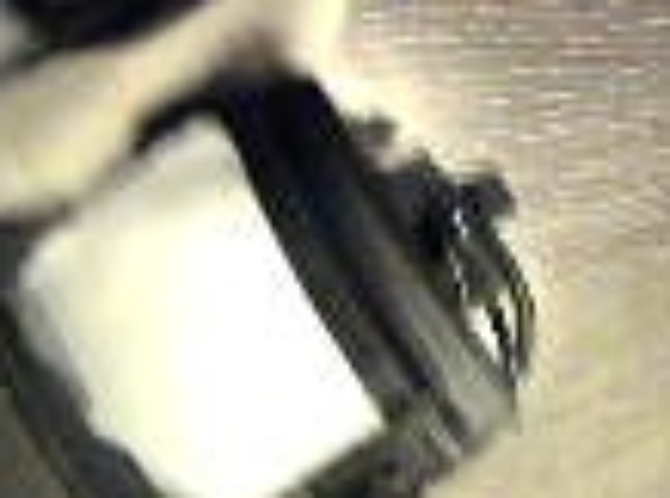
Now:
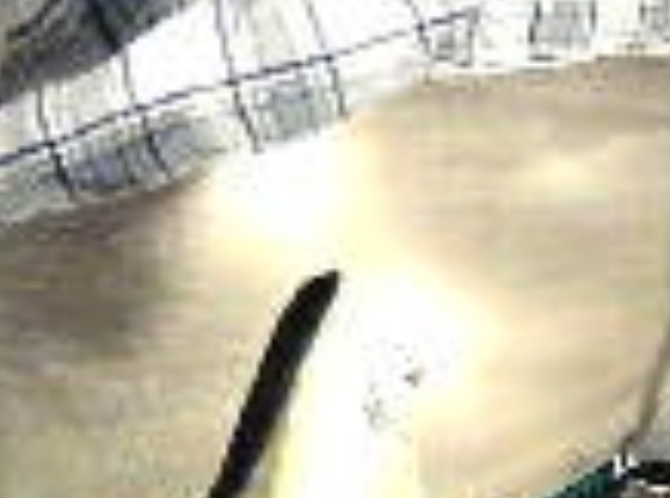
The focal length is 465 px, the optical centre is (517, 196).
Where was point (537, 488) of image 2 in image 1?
out of view
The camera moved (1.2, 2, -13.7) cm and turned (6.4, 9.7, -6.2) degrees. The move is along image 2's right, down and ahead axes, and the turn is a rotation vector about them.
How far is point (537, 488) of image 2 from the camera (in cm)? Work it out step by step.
Match in image 1: out of view, so can't triangulate
Estimated depth ~ 30.8 cm
